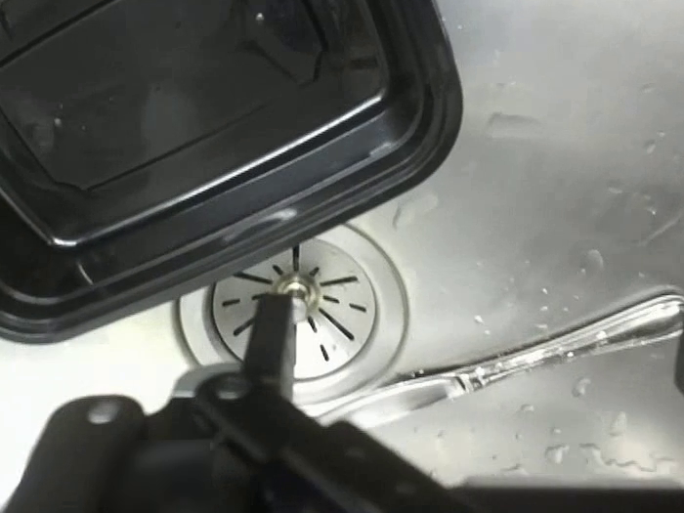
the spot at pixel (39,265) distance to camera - 327 millimetres.
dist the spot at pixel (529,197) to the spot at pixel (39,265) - 221 millimetres.
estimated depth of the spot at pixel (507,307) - 337 millimetres.
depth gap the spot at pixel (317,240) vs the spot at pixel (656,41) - 51 millimetres.
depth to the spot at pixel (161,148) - 312 millimetres.
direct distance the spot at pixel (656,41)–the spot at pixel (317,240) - 164 millimetres.
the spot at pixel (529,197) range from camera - 312 millimetres.
